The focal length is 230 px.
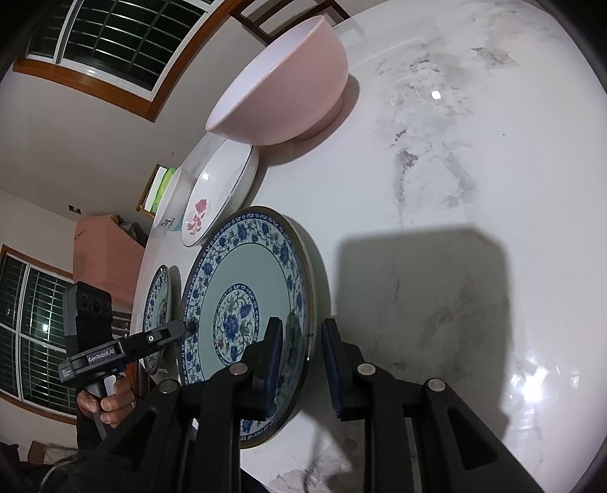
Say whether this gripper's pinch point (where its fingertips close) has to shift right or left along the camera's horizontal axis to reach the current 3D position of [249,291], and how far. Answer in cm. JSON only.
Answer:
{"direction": "left", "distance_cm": 4.2}

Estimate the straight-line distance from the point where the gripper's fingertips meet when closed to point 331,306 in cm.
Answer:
2.1

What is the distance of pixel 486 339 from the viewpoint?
0.071 meters

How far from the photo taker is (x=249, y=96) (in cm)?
11.8

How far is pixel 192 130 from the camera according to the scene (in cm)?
114.4

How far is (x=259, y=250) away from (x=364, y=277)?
0.090 meters

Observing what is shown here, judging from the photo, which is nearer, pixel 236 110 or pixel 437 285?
pixel 437 285

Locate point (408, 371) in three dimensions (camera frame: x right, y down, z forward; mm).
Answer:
(50, 50, 91)

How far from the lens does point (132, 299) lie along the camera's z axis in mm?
2014

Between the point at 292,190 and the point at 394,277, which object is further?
the point at 292,190

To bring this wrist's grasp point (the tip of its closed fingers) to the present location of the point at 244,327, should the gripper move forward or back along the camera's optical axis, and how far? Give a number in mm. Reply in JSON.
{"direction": "forward", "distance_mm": 44}

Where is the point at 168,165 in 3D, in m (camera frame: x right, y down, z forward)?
(-0.957, -0.710, 1.401)

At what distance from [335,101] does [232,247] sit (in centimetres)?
15.7

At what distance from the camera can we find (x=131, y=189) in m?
1.603

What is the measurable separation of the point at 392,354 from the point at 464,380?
3.8cm

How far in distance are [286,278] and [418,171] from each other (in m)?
0.106

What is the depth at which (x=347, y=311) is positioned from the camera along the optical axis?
0.124m

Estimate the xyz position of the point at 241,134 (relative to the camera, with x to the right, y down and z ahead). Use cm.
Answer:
(-4.6, -10.1, 16.1)

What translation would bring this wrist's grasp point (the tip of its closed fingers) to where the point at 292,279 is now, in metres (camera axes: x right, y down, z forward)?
(-0.005, -0.026, 0.013)

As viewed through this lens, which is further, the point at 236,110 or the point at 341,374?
the point at 236,110

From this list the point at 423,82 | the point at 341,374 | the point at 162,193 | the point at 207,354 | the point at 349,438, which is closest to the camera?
the point at 341,374

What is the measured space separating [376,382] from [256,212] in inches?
5.77

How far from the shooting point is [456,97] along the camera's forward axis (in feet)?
0.333

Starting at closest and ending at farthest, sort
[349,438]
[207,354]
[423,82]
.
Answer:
1. [349,438]
2. [423,82]
3. [207,354]

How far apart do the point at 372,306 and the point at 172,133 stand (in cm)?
157.2

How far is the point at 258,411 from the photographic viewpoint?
0.064 metres

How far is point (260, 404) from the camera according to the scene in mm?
66
